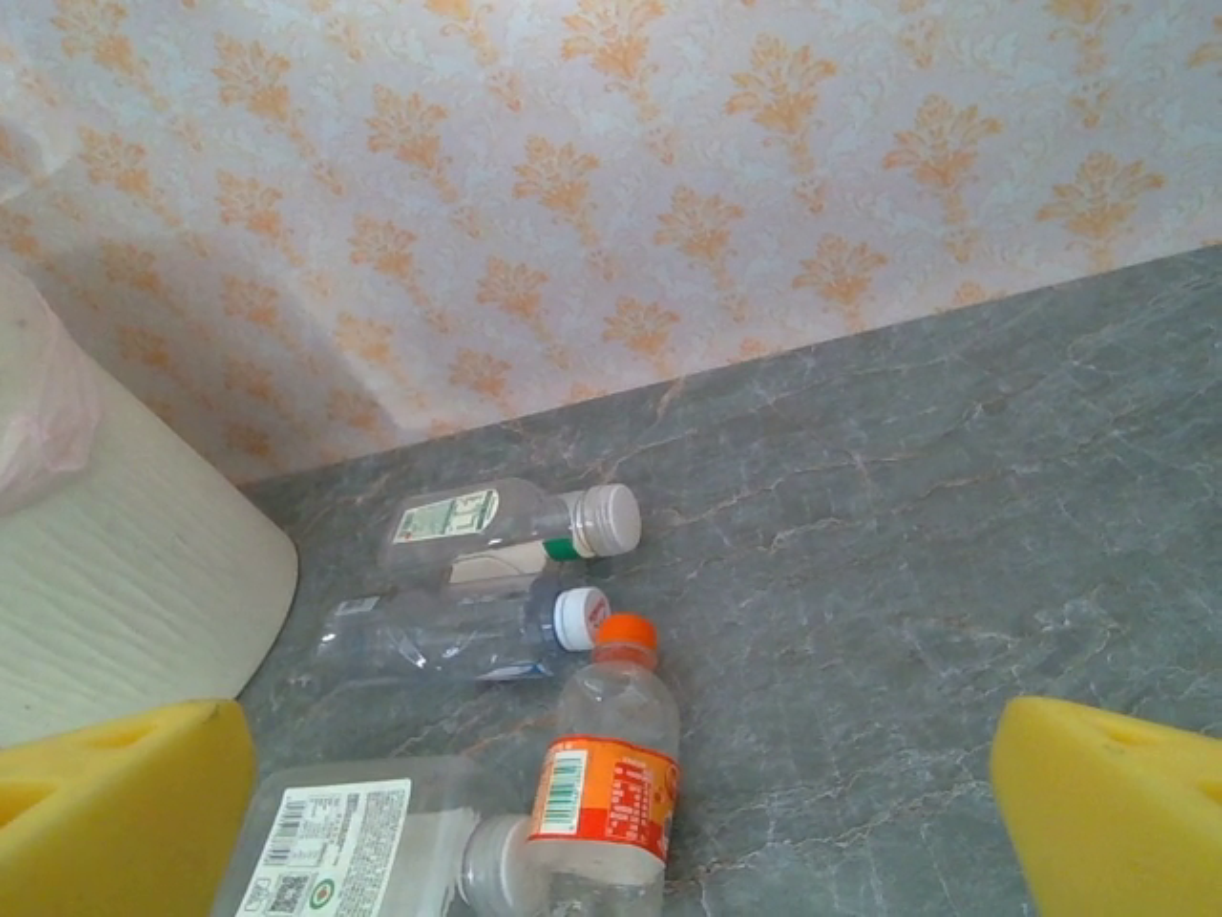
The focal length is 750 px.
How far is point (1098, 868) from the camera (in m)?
0.075
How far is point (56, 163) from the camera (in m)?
0.514
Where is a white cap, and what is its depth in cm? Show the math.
Position in the image: (583, 610)
Edge pixels: (581, 587), (581, 650)
Apparent span = 650 - 587 = 63 px
Physical span ≈ 3.2 cm
Distance from the camera = focal length × physical span / apparent span = 750 × 3.2 / 63 = 38.1 cm
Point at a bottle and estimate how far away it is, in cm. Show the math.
Position in the image: (608, 784)
Edge pixels: (547, 757), (679, 775)
Apparent span = √((679 - 547)² + (775 - 757)²) = 133 px
Physical span ≈ 5.7 cm
Distance from the camera = focal length × physical span / apparent span = 750 × 5.7 / 133 = 32.1 cm
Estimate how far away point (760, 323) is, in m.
0.515
